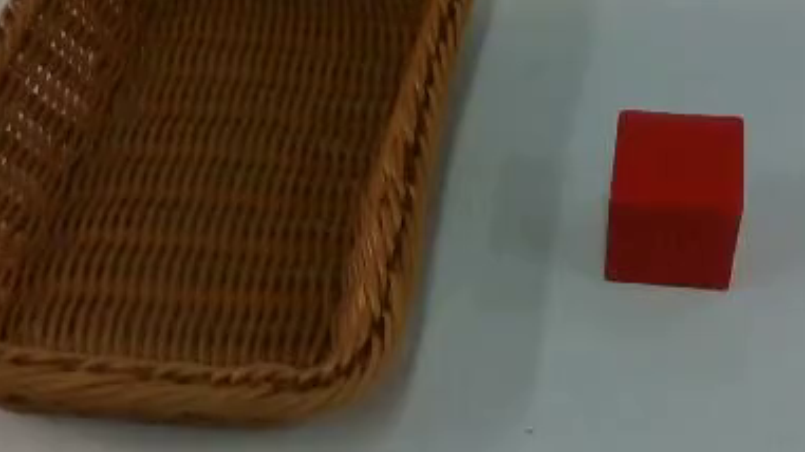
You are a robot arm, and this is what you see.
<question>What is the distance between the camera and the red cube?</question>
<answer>Approx. 18.7 inches</answer>
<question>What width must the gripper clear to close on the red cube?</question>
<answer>Approx. 1.9 inches</answer>
